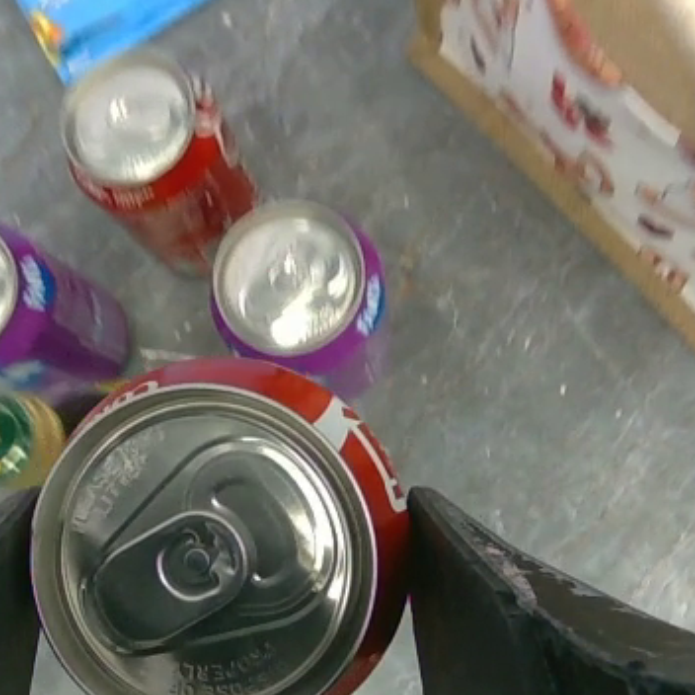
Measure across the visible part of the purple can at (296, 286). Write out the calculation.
Real span ≈ 6.4 cm
Edge pixels: (218, 254), (382, 321)
Apparent span = √((382 - 218)² + (321 - 254)²) = 177 px
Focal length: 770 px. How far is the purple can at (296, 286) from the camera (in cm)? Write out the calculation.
Depth = focal length · real span / apparent span = 770 · 6.4 / 177 = 27.8 cm
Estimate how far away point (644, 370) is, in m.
0.347
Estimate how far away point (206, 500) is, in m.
0.119
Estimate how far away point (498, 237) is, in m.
0.369
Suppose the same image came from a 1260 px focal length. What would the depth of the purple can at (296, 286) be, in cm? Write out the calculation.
Depth = focal length · real span / apparent span = 1260 · 6.4 / 177 = 45.6 cm
